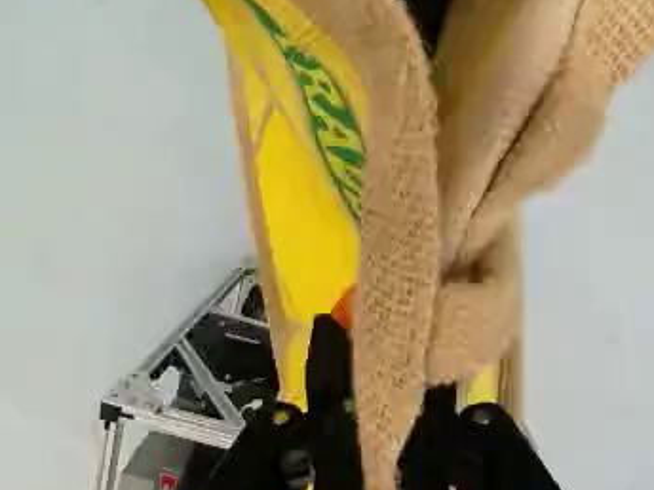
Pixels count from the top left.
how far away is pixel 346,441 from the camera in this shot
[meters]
0.120 m
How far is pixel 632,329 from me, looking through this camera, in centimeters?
99.6 cm
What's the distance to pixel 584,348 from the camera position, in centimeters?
102.7 cm
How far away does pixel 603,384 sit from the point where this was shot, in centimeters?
104.6 cm
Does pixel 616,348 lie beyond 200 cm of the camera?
no
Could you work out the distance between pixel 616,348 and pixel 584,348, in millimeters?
76 mm
